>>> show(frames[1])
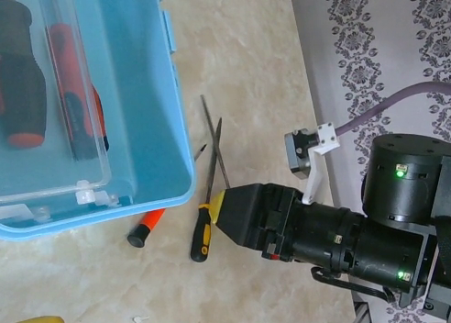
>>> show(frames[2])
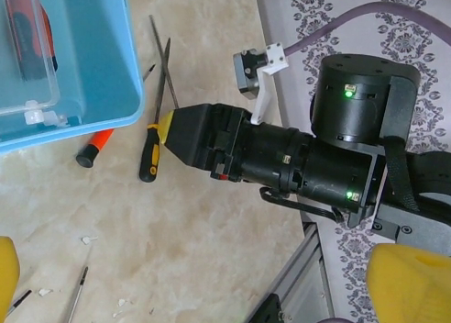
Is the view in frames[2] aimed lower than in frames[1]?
Yes
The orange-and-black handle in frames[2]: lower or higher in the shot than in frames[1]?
Higher
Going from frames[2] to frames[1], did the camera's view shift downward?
No
